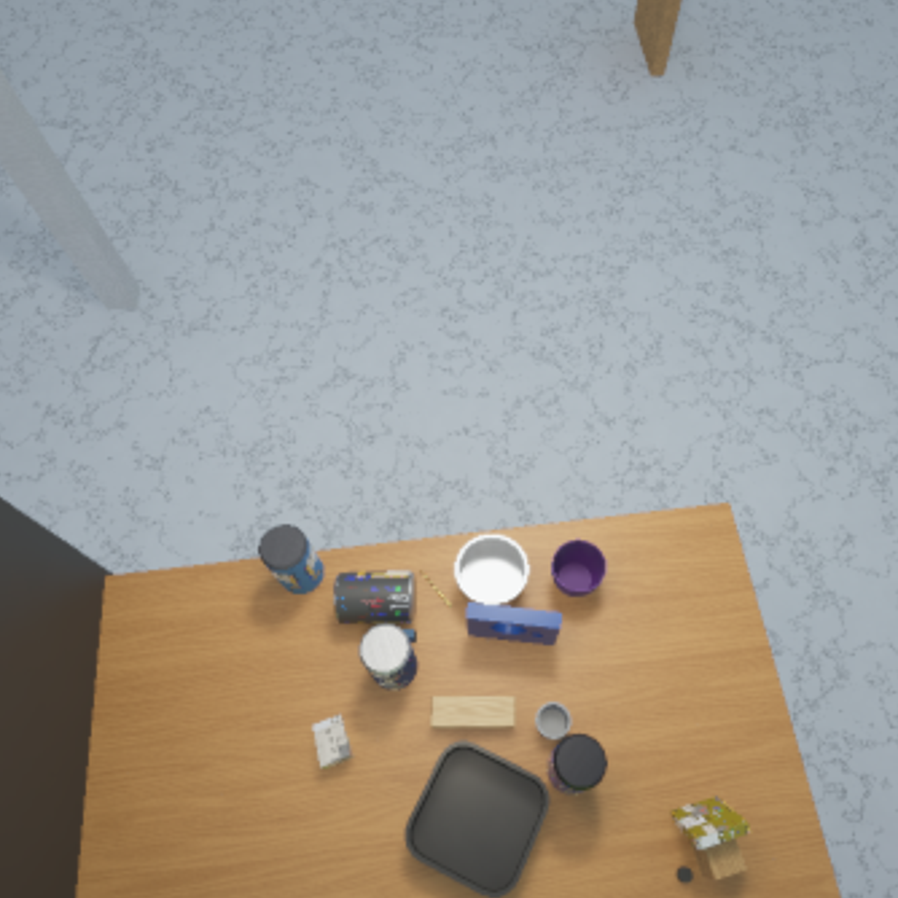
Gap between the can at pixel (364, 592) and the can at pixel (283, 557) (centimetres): 3cm
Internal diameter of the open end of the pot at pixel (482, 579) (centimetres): 10cm
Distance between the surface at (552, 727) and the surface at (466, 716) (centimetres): 12cm
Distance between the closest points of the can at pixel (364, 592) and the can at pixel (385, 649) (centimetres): 2cm
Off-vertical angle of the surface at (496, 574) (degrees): 90°
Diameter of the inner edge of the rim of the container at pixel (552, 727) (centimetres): 4cm
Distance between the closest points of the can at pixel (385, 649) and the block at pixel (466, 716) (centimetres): 4cm
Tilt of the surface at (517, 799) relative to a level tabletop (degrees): 0°
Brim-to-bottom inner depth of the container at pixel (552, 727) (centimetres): 3cm
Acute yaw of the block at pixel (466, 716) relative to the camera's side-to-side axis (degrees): 2°
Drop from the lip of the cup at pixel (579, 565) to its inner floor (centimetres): 6cm
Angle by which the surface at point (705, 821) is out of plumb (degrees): 22°
